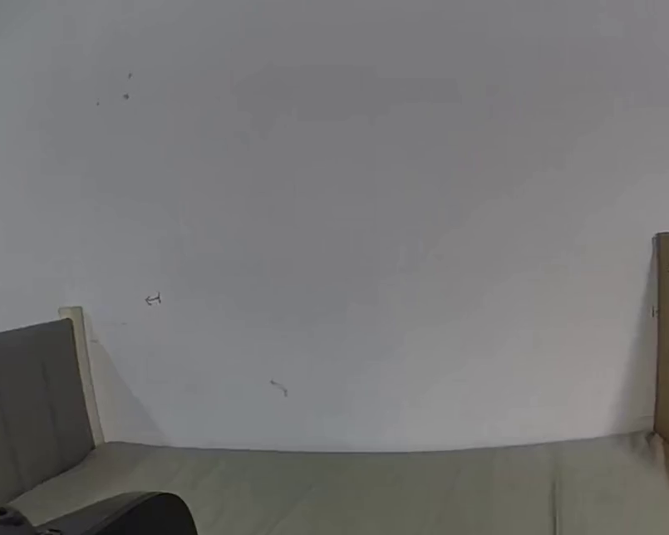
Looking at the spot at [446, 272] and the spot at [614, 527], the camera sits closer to the spot at [614, 527].
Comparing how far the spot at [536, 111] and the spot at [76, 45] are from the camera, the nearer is the spot at [536, 111].
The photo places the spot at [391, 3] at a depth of 1037 mm.
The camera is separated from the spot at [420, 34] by 1025 mm.
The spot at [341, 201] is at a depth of 1086 mm.
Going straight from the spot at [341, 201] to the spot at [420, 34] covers 442 mm.
